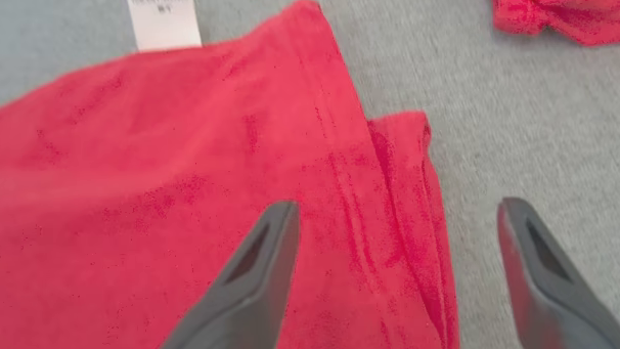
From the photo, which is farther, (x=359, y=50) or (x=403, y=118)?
(x=359, y=50)

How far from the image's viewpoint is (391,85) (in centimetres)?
21.2

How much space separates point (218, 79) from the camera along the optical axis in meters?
0.222

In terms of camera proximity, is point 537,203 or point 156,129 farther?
point 156,129

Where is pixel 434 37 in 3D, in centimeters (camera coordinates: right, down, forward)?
(5.6, -6.3, 22.2)

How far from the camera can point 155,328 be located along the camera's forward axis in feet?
0.545

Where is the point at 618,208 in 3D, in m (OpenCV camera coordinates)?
(0.113, 0.012, 0.165)

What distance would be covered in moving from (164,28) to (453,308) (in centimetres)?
16.6

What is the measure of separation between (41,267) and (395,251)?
11.8cm

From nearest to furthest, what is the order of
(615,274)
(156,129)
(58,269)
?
(615,274), (58,269), (156,129)

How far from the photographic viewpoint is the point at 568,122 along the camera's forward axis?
18.6 centimetres

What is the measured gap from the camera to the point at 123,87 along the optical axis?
0.222 metres

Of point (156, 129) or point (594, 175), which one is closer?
point (594, 175)

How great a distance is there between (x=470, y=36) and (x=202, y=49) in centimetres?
11.8

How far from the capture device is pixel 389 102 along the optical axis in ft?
0.681

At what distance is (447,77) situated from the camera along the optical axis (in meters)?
0.209

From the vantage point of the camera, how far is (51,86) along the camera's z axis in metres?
0.228

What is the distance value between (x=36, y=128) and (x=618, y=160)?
0.228 meters

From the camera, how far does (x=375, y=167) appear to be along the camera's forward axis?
0.178m

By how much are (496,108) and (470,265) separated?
6.9 centimetres

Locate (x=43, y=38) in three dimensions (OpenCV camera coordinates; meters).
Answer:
(-0.126, -0.065, 0.270)

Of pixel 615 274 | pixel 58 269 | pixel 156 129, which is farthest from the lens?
pixel 156 129

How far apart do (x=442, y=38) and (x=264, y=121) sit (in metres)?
0.089
